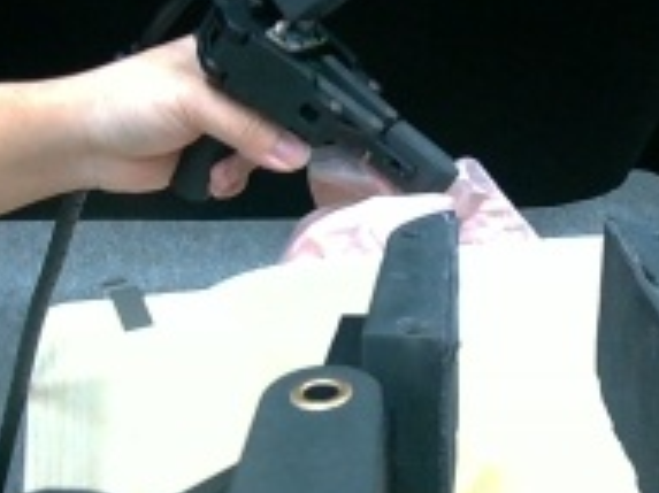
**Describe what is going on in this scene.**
A bare hand comes in from the left, holding a black handheld device with a grip. The device points down towards some crinkled pink material lying behind a pale, brightly lit surface. Dark parts, one with a round metal-rimmed hole, stand in the foreground.

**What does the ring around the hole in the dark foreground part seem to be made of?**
It seems to be made of brass-coloured metal.

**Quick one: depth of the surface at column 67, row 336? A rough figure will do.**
The camera is 0.57 m from the surface at column 67, row 336.

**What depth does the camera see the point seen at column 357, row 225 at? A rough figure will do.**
0.36 m from the camera.

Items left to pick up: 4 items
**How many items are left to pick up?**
There are 4 items left to pick up.

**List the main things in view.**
A hand, a black handheld device, pink material, a pale surface and dark foreground parts.

